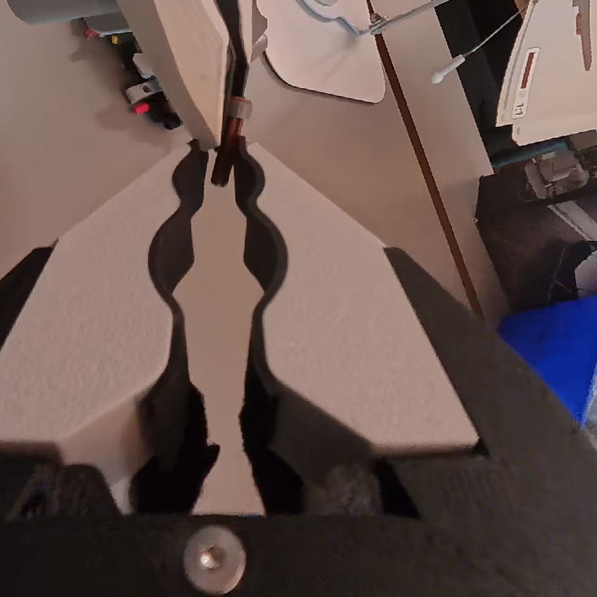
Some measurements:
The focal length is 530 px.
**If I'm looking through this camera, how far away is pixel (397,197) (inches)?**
19.4

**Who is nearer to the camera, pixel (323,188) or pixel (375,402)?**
pixel (375,402)

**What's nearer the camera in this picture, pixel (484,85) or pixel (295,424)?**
pixel (295,424)

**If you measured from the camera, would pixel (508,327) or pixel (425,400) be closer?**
pixel (425,400)

